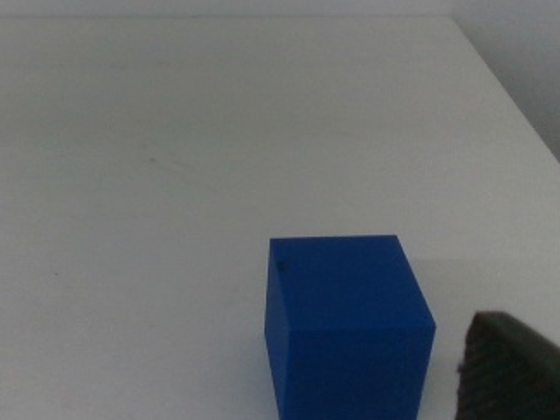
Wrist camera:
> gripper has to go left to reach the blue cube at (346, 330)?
no
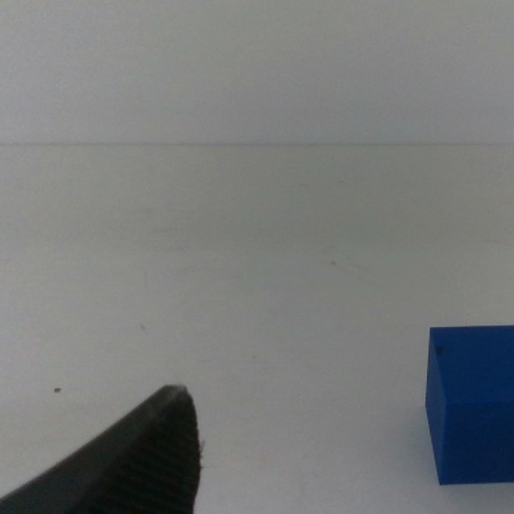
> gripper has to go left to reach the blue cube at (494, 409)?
no
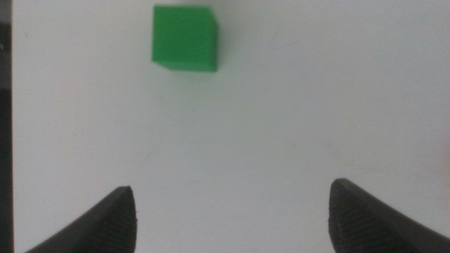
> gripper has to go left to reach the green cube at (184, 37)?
yes
